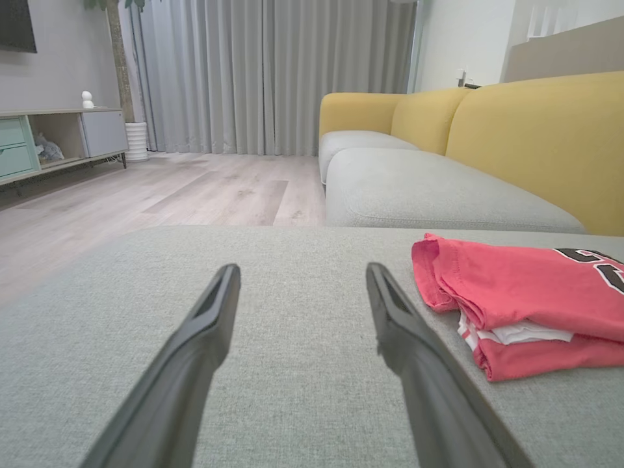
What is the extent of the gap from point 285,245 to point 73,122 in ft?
8.246

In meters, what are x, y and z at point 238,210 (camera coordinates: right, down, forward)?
(-0.403, -0.131, 1.743)

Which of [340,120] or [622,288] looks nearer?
[622,288]

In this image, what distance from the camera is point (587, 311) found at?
24.7cm

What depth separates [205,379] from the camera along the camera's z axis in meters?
0.072

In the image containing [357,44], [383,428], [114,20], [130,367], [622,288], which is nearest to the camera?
[383,428]

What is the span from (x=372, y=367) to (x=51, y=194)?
2419mm

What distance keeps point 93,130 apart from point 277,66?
77.80 inches

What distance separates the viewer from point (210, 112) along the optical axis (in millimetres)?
3569

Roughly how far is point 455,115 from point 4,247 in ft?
6.837

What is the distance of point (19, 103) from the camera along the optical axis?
1.997 meters

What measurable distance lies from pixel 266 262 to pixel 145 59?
3977mm

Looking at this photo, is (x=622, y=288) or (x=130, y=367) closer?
(x=130, y=367)

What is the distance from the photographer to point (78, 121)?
2.149 meters

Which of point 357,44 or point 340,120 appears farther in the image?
point 357,44

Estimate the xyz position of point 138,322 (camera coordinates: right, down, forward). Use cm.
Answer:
(-14.9, 7.5, 26.2)

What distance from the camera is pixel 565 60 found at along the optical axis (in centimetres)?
128.7

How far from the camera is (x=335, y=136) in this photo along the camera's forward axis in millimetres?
2339

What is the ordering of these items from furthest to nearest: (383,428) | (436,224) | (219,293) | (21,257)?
(21,257)
(436,224)
(383,428)
(219,293)

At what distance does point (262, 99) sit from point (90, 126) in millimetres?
1810

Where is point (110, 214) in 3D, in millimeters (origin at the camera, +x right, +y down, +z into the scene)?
(-1062, -106, 1624)

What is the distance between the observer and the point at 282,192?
85.04 inches

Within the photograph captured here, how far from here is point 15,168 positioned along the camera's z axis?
1652 mm
